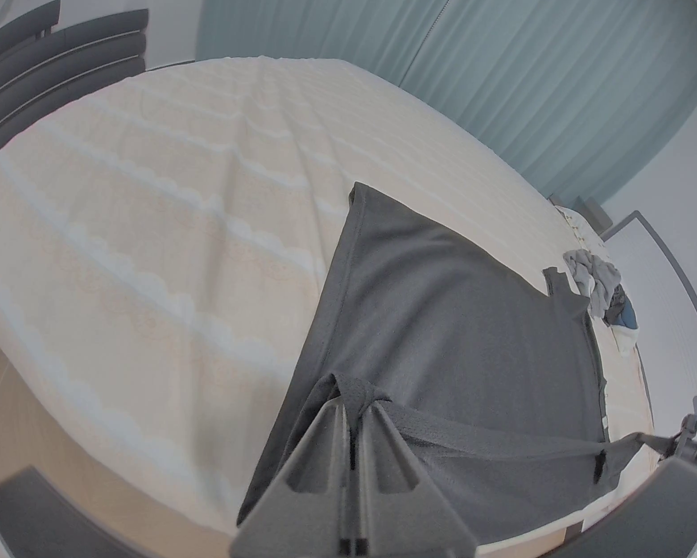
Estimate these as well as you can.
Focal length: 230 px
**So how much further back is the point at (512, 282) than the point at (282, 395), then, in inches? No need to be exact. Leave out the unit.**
6

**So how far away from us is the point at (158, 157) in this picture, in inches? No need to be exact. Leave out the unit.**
7

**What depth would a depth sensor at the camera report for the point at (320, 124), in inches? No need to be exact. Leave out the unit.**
13

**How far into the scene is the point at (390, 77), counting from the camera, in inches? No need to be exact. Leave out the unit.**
44

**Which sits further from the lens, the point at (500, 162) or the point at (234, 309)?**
point at (500, 162)

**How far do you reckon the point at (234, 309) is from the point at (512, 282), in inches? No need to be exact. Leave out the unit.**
13

